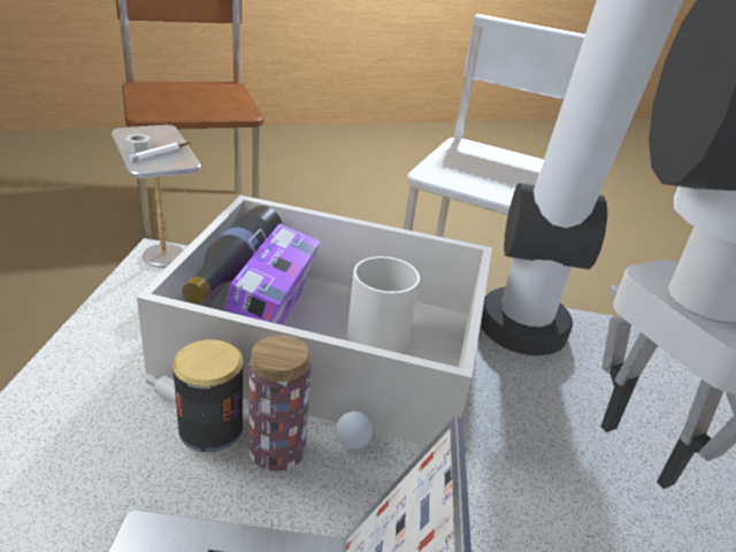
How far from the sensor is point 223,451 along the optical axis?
0.708 metres

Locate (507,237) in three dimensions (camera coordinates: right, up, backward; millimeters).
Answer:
(199, 55, -887)

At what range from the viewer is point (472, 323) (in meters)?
0.759

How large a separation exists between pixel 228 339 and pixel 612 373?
0.440 metres

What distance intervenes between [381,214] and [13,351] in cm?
142.9

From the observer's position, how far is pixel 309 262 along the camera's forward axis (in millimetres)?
911

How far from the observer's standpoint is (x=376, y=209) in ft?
8.557

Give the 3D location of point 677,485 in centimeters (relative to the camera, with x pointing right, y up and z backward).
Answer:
(36.6, -24.8, -73.4)

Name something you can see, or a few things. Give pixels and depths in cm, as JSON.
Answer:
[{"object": "can", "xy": [208, 395], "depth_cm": 65.2}, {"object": "bottle", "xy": [231, 252], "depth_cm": 82.5}, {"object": "nut", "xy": [138, 143], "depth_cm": 89.1}, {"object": "mug", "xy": [382, 308], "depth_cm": 82.0}]

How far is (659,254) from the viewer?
99.70 inches

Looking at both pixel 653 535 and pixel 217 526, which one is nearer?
pixel 217 526

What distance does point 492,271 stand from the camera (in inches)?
89.91

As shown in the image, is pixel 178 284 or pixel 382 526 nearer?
pixel 382 526

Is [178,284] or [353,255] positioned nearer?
[178,284]

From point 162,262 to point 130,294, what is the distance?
0.088m

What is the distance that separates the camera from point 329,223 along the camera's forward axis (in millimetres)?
957

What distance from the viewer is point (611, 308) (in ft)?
7.083

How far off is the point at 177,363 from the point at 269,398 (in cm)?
11.3
